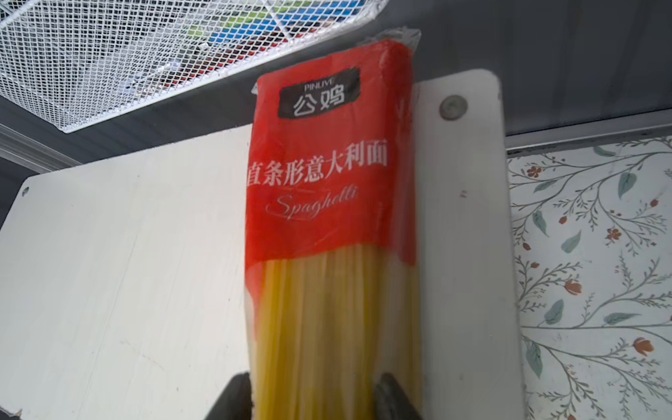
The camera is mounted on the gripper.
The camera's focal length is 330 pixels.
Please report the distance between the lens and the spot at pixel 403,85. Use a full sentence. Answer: Relative to the camera, the spot at pixel 403,85 sits at a depth of 0.151 m.
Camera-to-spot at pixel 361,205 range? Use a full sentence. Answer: The camera's distance to the spot at pixel 361,205 comes out to 0.127 m.
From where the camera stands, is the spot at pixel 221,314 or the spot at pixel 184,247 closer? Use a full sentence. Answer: Looking at the spot at pixel 221,314 and the spot at pixel 184,247, the camera sits closer to the spot at pixel 221,314.
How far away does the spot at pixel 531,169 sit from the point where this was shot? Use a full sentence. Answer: The distance from the camera to the spot at pixel 531,169 is 0.474 m.
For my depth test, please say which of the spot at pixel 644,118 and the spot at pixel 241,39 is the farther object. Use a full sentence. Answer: Out of the spot at pixel 644,118 and the spot at pixel 241,39, the one further from the camera is the spot at pixel 644,118.
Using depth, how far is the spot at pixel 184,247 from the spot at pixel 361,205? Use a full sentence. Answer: Taking depth into account, the spot at pixel 184,247 and the spot at pixel 361,205 are 0.136 m apart.
